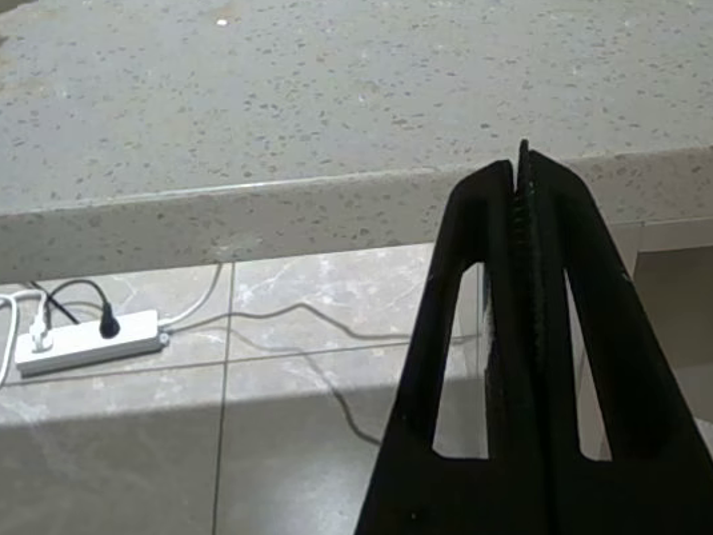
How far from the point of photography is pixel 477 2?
0.408 metres

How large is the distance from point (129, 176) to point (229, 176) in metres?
0.039

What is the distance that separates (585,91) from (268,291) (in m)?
1.136

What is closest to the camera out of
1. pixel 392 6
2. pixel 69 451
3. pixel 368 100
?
pixel 368 100

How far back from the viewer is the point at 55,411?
1355 mm

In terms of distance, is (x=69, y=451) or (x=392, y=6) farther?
(x=69, y=451)

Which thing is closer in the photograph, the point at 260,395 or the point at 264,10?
the point at 264,10

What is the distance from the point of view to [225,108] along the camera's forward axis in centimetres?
36.7

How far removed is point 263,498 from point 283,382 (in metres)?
0.184

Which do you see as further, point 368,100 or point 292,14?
point 292,14

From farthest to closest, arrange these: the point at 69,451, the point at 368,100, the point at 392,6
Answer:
the point at 69,451
the point at 392,6
the point at 368,100

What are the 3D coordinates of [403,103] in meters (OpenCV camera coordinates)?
(0.020, -0.069, 0.358)

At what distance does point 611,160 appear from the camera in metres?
0.320

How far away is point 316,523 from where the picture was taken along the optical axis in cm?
119.1

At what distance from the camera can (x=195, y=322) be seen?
143.0 cm

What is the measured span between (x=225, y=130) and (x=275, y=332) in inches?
41.54

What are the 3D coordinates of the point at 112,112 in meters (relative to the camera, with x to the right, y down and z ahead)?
(-0.103, -0.066, 0.374)

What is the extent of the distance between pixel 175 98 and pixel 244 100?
30 mm

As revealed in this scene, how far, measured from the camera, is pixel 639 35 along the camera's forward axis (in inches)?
14.82

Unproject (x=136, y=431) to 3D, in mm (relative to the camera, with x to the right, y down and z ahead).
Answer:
(-318, 239, 1314)

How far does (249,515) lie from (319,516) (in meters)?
0.095

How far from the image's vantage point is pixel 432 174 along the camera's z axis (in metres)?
0.325

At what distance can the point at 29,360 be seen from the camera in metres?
1.434
